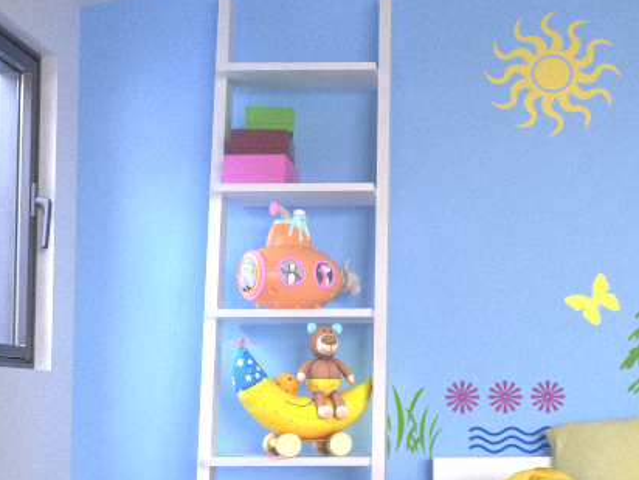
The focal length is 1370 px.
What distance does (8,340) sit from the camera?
2980 mm

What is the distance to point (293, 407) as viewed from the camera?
286 centimetres

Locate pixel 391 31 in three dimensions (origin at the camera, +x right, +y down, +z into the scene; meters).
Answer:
(0.16, -0.47, 3.13)

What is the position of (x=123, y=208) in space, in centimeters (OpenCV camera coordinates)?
(-44, -7, 323)

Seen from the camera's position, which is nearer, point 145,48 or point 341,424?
point 341,424

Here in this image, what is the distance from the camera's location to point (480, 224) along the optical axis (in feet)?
10.3

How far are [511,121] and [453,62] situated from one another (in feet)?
0.63

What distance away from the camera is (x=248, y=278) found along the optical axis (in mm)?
2895

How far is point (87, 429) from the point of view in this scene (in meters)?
3.18

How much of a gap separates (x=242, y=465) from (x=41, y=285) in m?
0.63

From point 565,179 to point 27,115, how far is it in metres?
1.19

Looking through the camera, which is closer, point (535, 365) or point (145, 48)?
point (535, 365)

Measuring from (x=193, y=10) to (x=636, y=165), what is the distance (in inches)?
42.9

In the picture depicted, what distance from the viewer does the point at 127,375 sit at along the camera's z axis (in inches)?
125

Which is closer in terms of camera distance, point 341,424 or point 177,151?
point 341,424

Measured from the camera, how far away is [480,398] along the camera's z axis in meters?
3.08

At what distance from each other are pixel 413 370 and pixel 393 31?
2.55 feet

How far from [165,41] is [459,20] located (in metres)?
0.68

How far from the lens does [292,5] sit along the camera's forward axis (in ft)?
10.6

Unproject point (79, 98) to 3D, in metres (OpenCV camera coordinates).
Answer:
(-0.55, -0.32, 3.28)

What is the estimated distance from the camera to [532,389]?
3065mm
